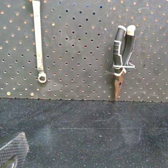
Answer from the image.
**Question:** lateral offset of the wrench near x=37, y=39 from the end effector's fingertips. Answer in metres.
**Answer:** 0.131 m left

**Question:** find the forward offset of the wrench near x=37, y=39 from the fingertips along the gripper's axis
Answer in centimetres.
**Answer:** About 22.6 cm

